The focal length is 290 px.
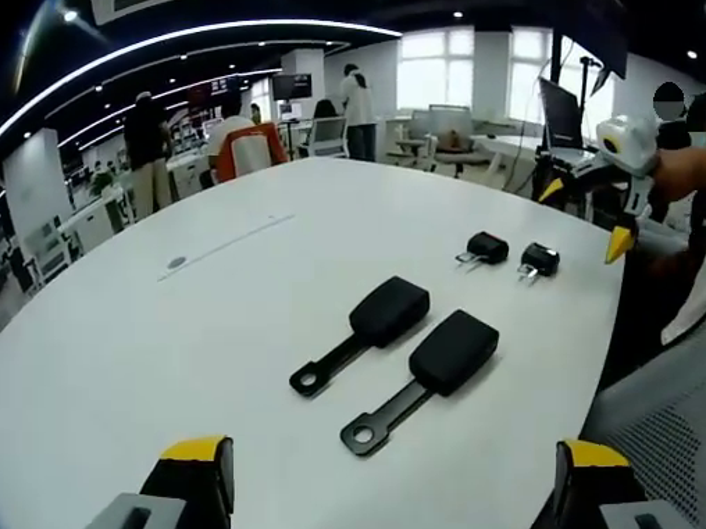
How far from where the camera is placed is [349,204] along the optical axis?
0.58m

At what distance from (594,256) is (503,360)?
0.34m

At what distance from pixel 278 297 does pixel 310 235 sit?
160 mm

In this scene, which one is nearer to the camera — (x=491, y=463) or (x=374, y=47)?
(x=491, y=463)

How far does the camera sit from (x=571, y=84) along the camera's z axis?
91.42 inches

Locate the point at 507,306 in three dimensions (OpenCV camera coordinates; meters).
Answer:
(0.173, 0.044, 0.296)

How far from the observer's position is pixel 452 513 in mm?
127

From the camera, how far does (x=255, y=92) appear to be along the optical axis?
5.40 meters

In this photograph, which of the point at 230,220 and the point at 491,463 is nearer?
the point at 491,463

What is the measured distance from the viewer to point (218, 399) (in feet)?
0.71

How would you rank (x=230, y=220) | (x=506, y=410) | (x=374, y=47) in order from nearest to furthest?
(x=506, y=410) < (x=230, y=220) < (x=374, y=47)

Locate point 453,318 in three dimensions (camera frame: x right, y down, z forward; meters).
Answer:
(0.089, 0.047, 0.246)

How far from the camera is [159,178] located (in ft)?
5.18

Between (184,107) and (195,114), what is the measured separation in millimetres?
427

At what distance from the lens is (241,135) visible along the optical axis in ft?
4.64

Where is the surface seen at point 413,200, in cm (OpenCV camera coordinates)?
(12.2, -13.4, 59.3)

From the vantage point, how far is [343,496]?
14.6cm

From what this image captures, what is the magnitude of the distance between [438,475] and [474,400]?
0.07 meters

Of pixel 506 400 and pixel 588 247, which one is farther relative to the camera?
pixel 588 247

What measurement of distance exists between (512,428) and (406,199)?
0.50 meters

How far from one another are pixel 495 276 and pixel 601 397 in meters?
0.20

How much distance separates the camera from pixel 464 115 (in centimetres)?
298.7

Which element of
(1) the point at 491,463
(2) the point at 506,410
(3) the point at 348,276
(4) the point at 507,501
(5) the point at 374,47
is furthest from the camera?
(5) the point at 374,47
